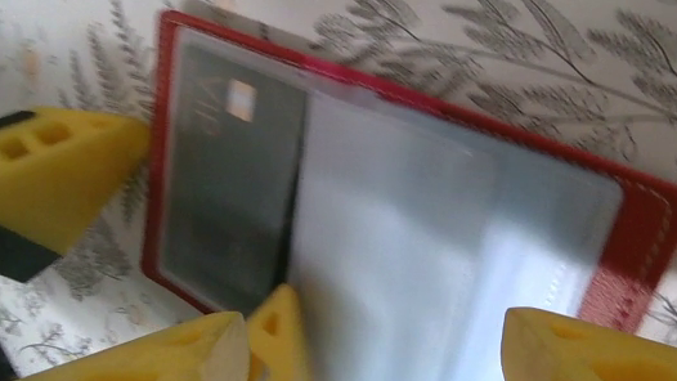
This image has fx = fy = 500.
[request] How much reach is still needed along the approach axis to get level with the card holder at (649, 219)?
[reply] 1.9 centimeters
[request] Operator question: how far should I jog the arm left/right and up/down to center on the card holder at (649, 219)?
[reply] 5.8 centimeters to the right, 1.2 centimeters up
